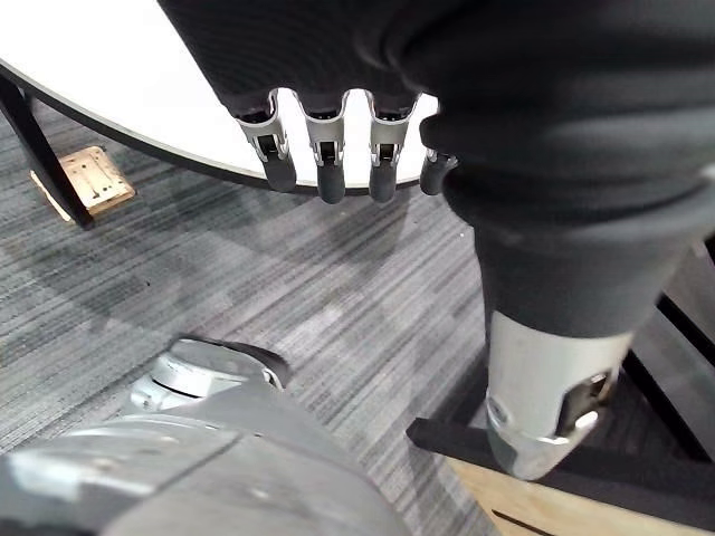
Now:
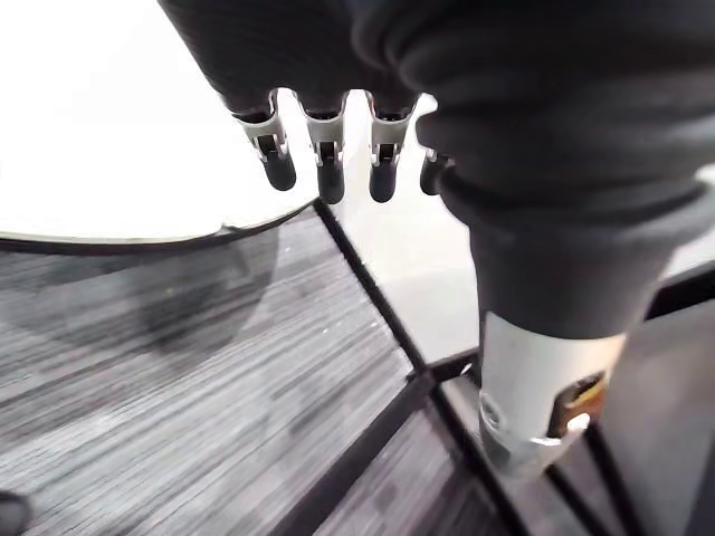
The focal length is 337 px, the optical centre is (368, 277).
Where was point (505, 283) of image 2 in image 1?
on the gripper
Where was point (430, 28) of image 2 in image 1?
on the gripper
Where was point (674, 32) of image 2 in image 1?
on the gripper
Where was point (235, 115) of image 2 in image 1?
on the gripper
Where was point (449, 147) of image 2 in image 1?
on the gripper
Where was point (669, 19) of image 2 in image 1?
on the gripper
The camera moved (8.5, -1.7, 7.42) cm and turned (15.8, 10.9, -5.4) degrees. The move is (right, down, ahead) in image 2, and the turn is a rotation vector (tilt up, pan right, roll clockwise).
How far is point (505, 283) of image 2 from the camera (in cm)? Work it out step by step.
In image 1: it moves with the camera, so can't triangulate
Depth ≈ 6.9 cm
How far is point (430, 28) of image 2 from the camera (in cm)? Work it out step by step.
In image 1: it moves with the camera, so can't triangulate
Depth ≈ 5.1 cm
